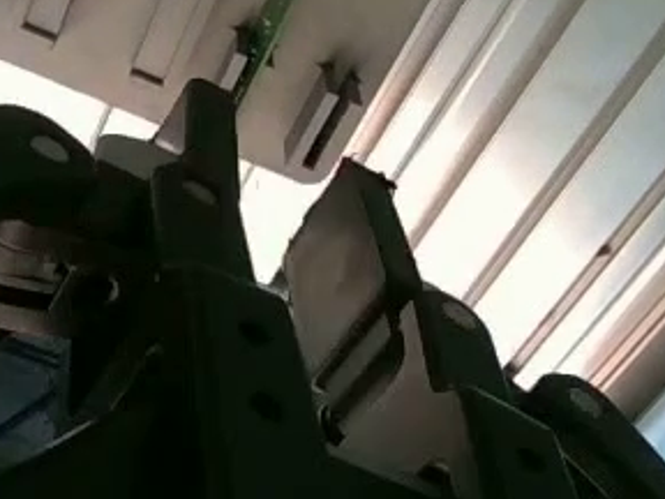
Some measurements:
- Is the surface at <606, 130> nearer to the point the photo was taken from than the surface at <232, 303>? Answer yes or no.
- No
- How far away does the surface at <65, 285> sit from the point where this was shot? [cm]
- Its depth is about 10.8 cm.
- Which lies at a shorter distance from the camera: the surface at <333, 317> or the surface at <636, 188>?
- The surface at <333, 317>, I think.
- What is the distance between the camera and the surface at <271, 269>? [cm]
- Approximately 40.7 cm.
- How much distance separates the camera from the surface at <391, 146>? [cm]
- I'd estimate 37.8 cm.
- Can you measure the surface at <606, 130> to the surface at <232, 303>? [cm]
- approx 31.2 cm
